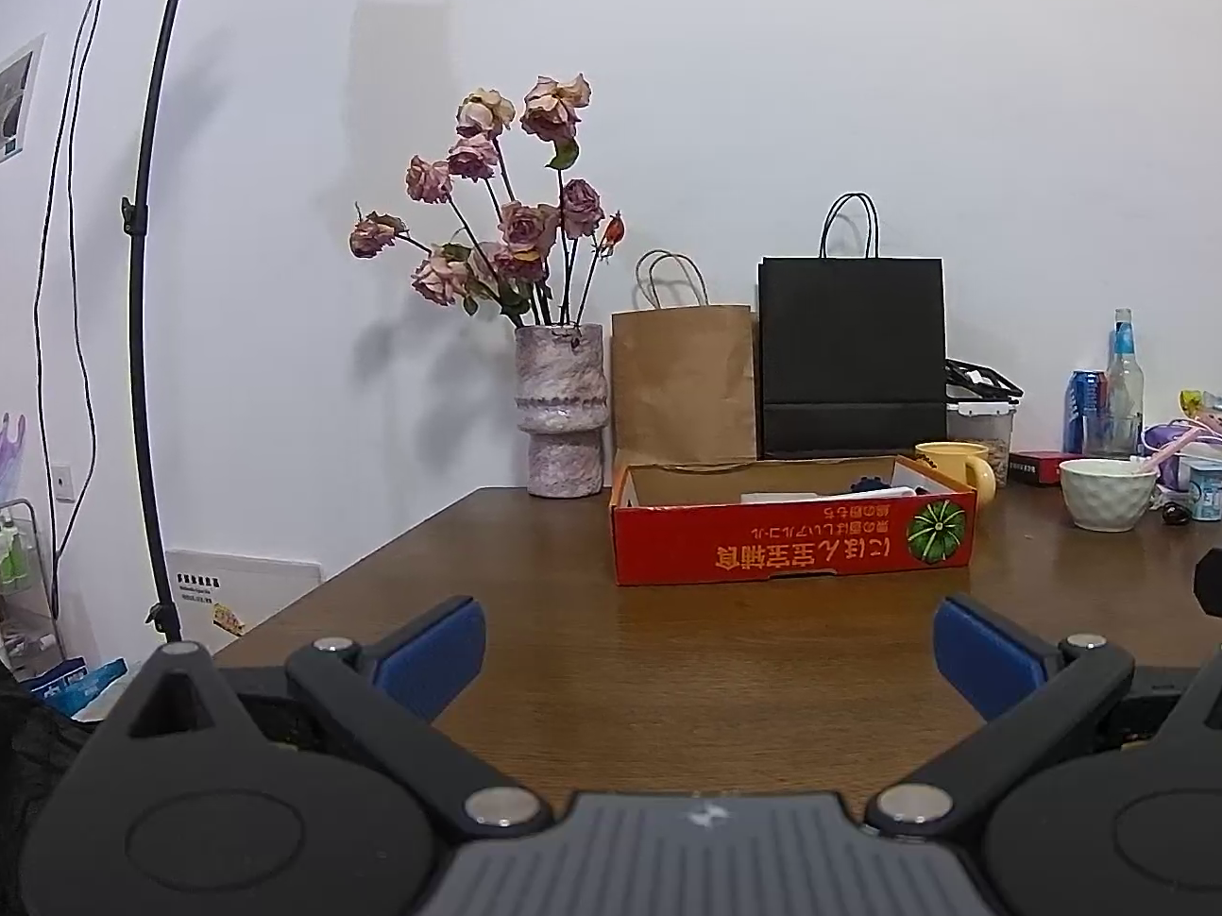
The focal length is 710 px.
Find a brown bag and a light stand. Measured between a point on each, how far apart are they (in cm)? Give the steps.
Brown bag: pixel (681, 383), depth: about 100.2 cm
Light stand: pixel (138, 268), depth: about 72.8 cm
Gap in the image plane: about 78.0 cm
Depth gap = 100.2 - 72.8 = 27.4 cm
Distance = sqrt(gap in the image plane^2 + depth gap^2) = sqrt(78.0^2 + 27.4^2) = 82.7 cm
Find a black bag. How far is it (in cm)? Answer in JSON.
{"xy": [853, 355], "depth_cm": 94.2}
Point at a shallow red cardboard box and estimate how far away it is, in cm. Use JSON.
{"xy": [791, 542], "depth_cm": 60.3}
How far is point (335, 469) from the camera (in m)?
1.104
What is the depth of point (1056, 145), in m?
1.000
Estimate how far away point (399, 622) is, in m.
0.503
